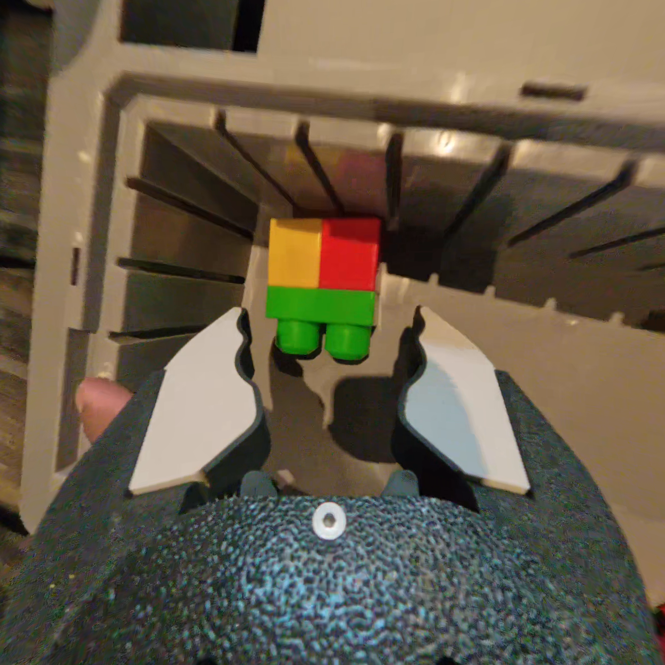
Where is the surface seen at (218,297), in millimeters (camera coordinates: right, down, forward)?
(-72, -22, 176)

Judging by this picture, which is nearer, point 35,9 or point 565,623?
point 565,623

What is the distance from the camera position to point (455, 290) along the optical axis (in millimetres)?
171

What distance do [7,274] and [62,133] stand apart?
1659mm

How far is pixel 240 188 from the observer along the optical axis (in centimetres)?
16.7

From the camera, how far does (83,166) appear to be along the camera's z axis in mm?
106

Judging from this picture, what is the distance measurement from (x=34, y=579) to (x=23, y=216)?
1843 mm

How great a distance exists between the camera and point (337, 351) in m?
0.161

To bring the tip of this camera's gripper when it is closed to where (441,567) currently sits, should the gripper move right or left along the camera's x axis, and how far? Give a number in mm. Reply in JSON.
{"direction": "right", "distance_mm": 17}

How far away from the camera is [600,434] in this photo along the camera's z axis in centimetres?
16.0

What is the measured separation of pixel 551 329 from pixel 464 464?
0.467 ft

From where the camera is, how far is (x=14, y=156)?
3.936ft

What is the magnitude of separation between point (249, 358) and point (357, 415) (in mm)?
111

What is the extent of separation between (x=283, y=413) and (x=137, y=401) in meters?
0.134

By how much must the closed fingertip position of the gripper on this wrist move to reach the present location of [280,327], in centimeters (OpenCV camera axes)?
(-3.1, 0.8, 2.4)

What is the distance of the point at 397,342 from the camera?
0.181 metres

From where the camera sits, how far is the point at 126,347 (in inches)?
4.87

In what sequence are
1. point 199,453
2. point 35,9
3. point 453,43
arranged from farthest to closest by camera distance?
1. point 35,9
2. point 453,43
3. point 199,453

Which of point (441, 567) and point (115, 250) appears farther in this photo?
point (115, 250)

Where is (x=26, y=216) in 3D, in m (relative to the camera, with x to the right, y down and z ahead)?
(-1.336, -0.506, 1.219)

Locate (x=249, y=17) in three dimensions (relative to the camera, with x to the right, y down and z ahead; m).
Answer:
(-0.056, -0.215, 0.190)

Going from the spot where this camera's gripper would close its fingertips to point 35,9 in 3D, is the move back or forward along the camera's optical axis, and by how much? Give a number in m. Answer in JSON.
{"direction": "forward", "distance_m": 0.959}

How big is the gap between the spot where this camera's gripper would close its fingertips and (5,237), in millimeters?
1897

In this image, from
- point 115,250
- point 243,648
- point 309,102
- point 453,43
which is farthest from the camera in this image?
point 453,43

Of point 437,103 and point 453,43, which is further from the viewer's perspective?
point 453,43

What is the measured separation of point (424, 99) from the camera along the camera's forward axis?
0.078 metres

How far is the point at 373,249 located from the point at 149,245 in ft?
0.345
